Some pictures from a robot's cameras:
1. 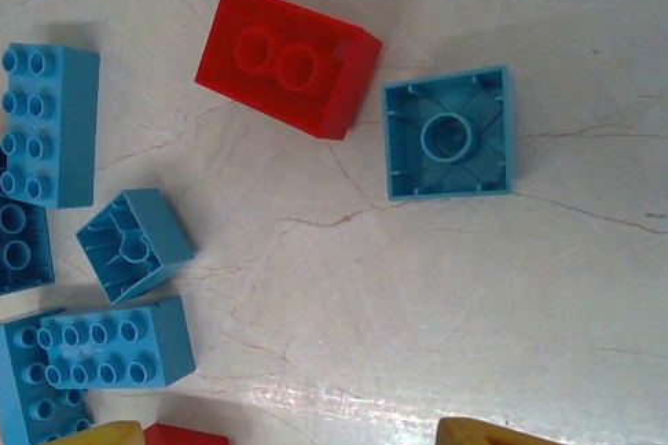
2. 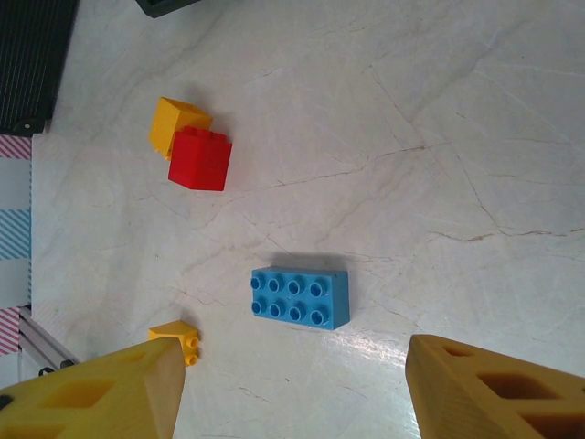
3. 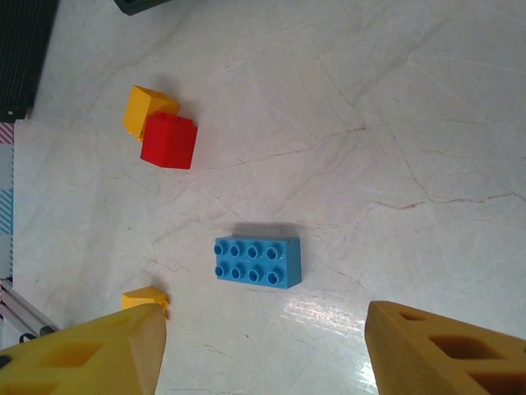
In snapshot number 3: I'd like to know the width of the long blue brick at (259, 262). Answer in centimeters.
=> It measures about 3.3cm.
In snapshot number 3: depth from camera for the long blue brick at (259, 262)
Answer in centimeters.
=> I'd estimate 22.3cm.
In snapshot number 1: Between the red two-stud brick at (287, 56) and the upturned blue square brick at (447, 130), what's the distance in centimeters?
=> I'd say 5.1cm.
